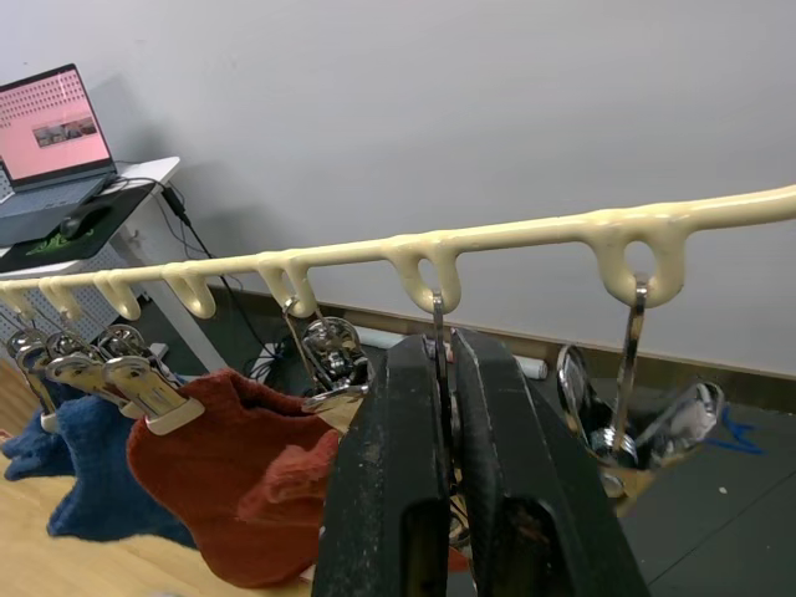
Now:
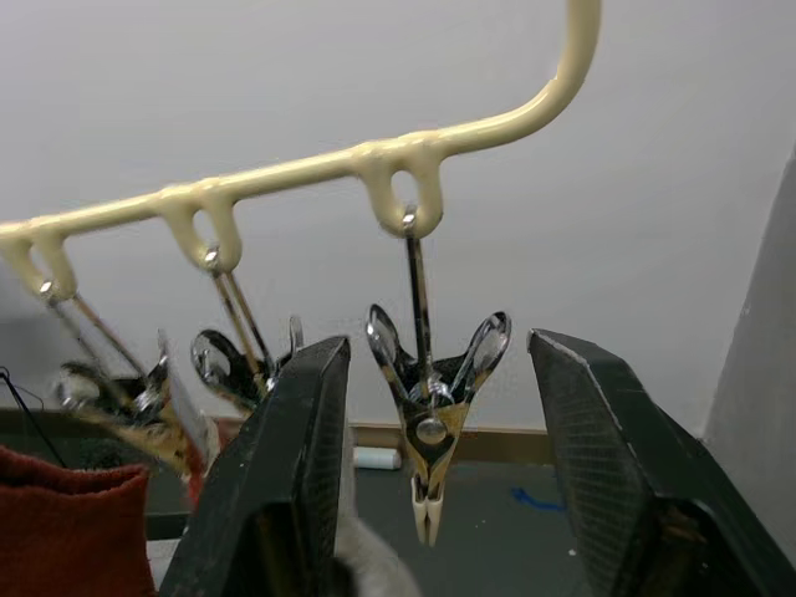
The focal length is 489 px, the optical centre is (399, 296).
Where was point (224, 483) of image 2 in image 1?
on the gripper
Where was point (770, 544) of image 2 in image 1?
on the gripper
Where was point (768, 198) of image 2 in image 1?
out of view
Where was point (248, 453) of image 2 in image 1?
on the gripper
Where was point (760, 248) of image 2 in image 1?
out of view
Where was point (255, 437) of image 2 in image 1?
on the gripper
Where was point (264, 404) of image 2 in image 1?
on the gripper
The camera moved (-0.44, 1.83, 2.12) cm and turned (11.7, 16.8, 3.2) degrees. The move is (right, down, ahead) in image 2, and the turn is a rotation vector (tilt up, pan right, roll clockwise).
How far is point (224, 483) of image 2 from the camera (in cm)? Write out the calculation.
Same point in image 1: it moves with the camera, so can't triangulate
Depth by eye ≈ 6.3 cm
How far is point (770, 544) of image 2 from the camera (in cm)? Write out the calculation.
Same point in image 1: it moves with the camera, so can't triangulate
Depth by eye ≈ 5.8 cm
